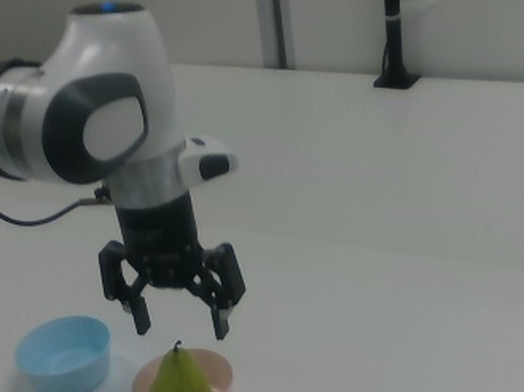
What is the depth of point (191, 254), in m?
0.958
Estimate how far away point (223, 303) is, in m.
0.981
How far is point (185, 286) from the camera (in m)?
0.973
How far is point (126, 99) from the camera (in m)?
0.820
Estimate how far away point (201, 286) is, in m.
0.974
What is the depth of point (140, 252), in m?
0.942
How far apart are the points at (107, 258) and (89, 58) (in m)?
0.244
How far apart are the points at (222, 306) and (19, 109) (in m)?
0.298
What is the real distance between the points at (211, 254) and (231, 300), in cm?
5.2
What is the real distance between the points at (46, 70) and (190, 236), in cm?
22.2
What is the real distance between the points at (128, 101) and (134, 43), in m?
0.056
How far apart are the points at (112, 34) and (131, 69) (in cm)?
3.4
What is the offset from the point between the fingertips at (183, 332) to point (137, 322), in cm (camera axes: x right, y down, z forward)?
-4.9, -1.0, 0.0
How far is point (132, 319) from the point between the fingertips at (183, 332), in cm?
5.7
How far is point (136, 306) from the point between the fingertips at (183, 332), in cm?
5.7
